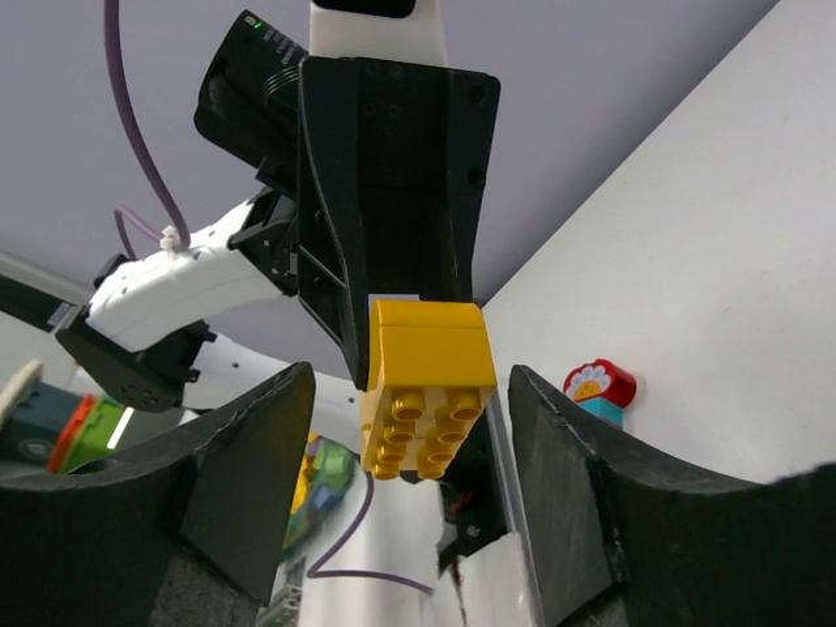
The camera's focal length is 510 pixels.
Are the gripper fingertips closer than 2 centimetres to the yellow lego at (431, 375)? (Y/N)
=> Y.
